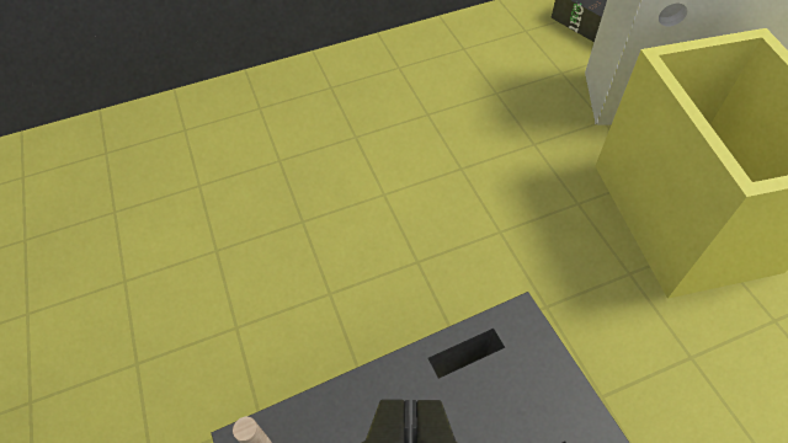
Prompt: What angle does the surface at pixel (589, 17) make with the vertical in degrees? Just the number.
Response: 1

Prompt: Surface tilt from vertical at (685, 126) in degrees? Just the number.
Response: 0

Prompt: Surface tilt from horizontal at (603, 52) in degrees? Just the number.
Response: 90

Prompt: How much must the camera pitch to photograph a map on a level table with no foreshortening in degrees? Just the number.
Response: 35

